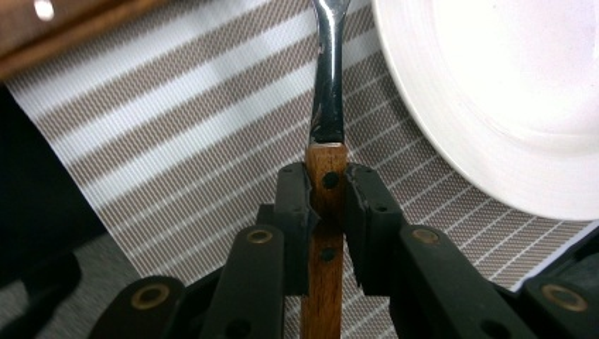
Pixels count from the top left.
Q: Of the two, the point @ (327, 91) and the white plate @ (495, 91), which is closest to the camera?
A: The point @ (327, 91) is nearer the lens.
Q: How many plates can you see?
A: Just one.
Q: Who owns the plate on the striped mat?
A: I can't tell from the photo.
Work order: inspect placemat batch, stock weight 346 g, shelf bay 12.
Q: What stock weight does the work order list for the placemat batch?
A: The work order lists a stock weight of 346 g.
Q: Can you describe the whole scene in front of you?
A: My black gripper is closed around the wooden handle of a metal utensil. Beneath it is a brown and white striped mat, with a white plate at the upper right. A brown wooden object shows in the upper left corner, and the area at the lower left is dark.
